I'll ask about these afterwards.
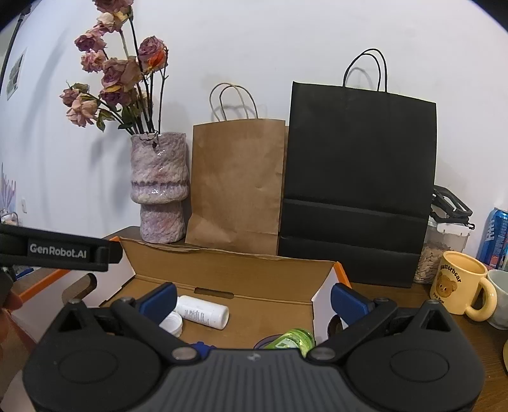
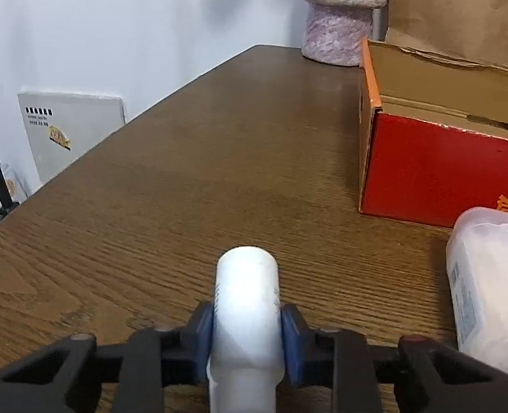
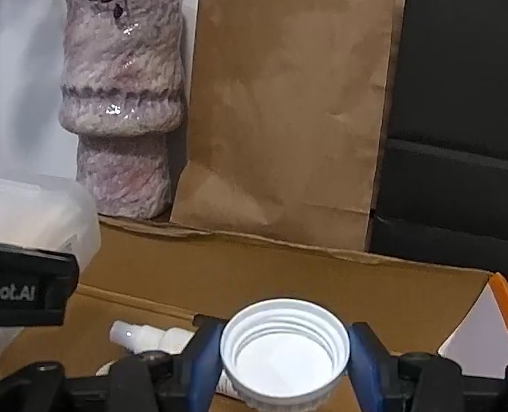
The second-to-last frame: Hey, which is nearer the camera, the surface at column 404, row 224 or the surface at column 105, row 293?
the surface at column 105, row 293
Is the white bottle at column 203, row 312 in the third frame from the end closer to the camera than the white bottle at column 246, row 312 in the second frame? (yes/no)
no
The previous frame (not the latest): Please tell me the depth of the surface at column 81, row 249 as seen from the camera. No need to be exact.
about 0.21 m
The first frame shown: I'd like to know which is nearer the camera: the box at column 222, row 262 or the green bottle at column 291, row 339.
the green bottle
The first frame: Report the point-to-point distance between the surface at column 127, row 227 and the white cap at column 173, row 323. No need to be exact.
about 0.53 m
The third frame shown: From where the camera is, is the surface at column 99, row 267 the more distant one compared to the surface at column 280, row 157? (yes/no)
no
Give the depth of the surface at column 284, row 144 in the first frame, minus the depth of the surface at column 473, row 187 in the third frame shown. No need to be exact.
0.07 m
